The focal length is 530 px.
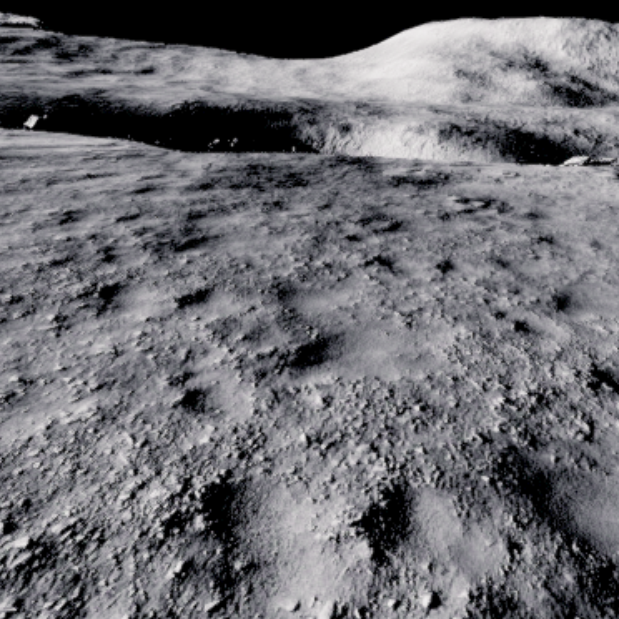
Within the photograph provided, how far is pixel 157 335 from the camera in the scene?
5.78 meters

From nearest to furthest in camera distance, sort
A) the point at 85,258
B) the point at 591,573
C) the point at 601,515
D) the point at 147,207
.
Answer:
1. the point at 591,573
2. the point at 601,515
3. the point at 85,258
4. the point at 147,207

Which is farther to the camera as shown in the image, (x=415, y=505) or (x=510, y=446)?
(x=510, y=446)

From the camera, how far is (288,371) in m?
5.18

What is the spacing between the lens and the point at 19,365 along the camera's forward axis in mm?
5090

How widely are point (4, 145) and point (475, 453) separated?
1754 cm

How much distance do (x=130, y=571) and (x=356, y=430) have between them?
6.20ft

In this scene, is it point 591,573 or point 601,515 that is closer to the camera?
point 591,573

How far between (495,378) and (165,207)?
7928 millimetres

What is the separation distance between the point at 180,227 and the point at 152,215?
962mm

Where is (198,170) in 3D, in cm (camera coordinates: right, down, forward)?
(-305, -394, 1504)

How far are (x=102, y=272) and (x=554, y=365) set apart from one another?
584 cm

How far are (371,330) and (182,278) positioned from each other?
2.76 m

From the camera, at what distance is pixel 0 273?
7.19m

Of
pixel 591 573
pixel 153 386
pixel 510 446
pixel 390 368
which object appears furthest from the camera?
pixel 390 368

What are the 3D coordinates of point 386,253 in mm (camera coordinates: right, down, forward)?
(1349, -976, 8991)

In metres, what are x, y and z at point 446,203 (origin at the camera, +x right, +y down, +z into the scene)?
(3.51, -2.71, 13.12)

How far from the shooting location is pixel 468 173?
709 inches

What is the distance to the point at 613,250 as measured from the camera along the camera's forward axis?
10094 mm

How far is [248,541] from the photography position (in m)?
3.20

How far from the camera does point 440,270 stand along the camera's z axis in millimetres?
8355

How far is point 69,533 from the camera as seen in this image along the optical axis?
10.6 feet

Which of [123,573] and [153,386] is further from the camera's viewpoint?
[153,386]
